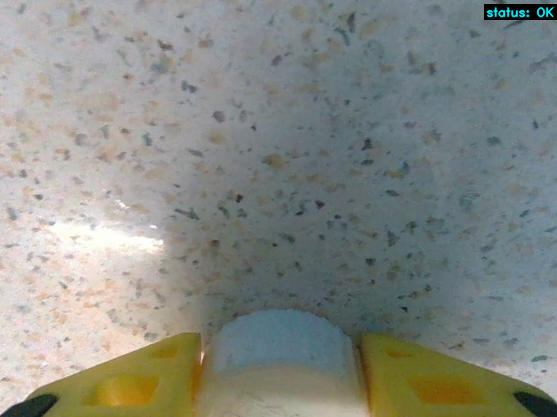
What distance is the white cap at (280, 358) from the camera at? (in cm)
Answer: 7.7 cm.
